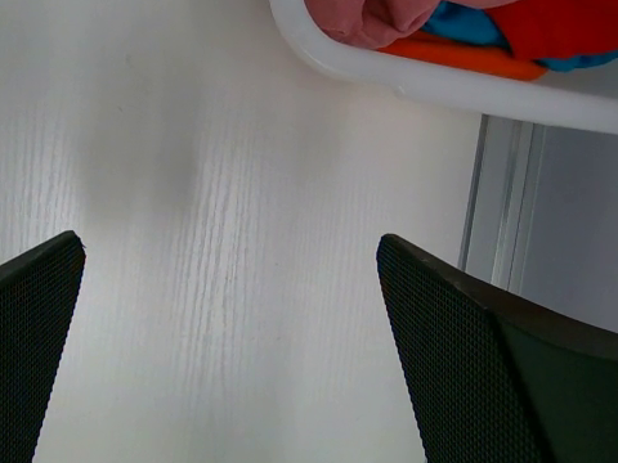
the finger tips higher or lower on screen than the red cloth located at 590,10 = lower
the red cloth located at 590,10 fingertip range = 223 millimetres
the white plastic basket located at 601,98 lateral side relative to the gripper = right
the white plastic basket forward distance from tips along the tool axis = 103 millimetres
